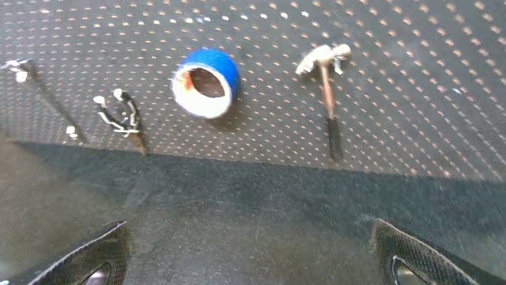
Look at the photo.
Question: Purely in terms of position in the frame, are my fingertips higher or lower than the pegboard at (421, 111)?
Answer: lower

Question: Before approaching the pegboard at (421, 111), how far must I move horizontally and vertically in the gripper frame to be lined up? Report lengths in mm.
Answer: 235mm right / 57mm down

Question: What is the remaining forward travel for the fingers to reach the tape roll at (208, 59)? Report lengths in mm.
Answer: 284mm

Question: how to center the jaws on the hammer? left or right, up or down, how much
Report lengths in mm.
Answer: 90mm right / 16mm up

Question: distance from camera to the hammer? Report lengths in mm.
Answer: 338mm

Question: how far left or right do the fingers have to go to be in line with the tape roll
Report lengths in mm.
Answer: 63mm left

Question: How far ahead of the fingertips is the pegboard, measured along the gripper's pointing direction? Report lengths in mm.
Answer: 275mm

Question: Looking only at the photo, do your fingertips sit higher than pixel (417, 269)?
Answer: yes

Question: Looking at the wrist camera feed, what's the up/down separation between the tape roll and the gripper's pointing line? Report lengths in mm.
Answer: 10mm up

